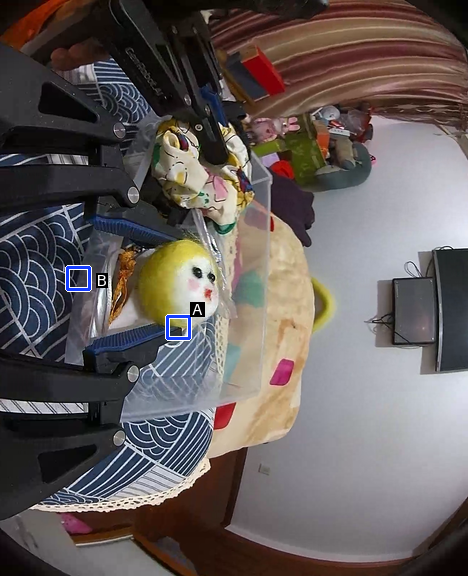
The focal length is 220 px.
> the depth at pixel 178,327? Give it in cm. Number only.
11.2
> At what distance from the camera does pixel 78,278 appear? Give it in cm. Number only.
13.6
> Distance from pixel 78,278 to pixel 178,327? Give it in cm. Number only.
9.0
